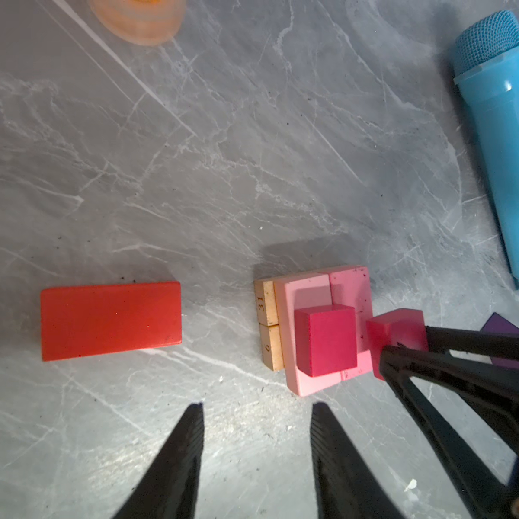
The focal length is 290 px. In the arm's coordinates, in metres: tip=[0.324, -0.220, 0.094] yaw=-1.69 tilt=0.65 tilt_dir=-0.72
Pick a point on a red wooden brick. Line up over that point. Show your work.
Red wooden brick: pixel (110, 320)
Where the gripper would land: (199, 357)
Offset right in the picture ≈ -0.045 m
Offset up in the picture ≈ 0.025 m
Picture right, in the arm's axes = (cos(yaw), sin(yaw)) = (cos(-1.69), sin(-1.69)) = (-0.119, -0.993)
Picture up, in the arm's axes = (-sin(yaw), cos(yaw)) = (0.993, -0.119)
Move = offset right × picture right + offset up × picture up = -0.045 × (-0.119, -0.993) + 0.025 × (0.993, -0.119) = (0.030, 0.042) m
Target = tip + move = (0.324, -0.220) + (0.030, 0.042) = (0.354, -0.178) m
Distance to move = √(0.030² + 0.042²) = 0.052 m
Already lined up (within 0.02 m)? 0.052 ≥ 0.02, so no
